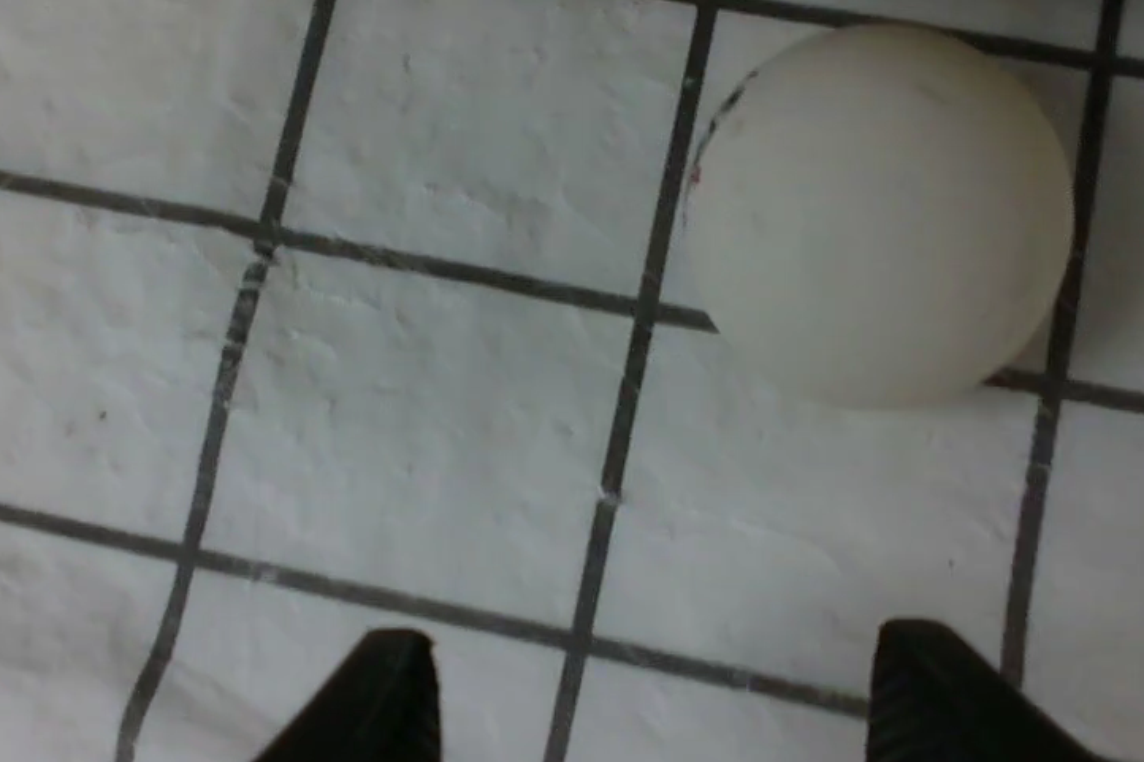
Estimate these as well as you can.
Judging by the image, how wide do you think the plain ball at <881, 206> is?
3.9cm
